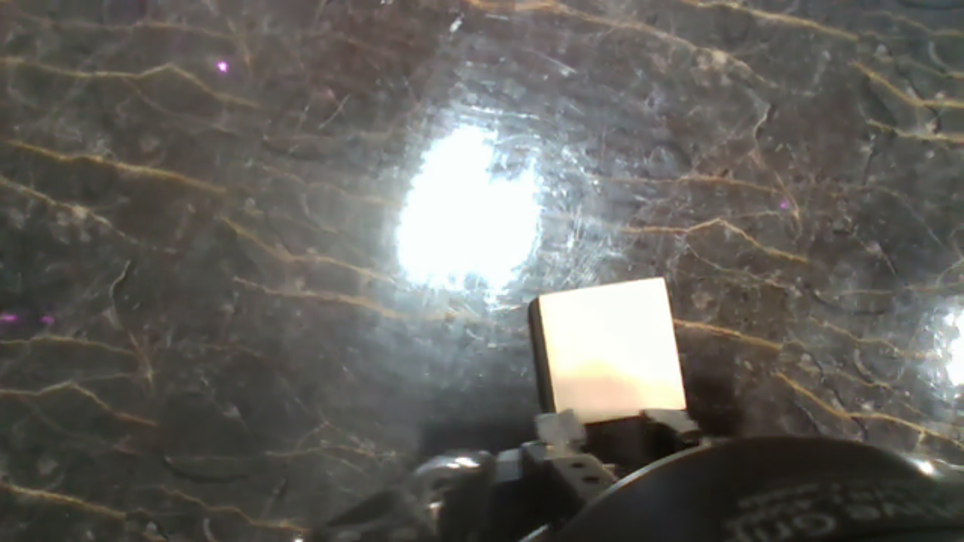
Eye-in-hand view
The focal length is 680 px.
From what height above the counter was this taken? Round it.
approx. 0.31 m
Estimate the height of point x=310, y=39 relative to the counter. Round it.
approx. 0.00 m
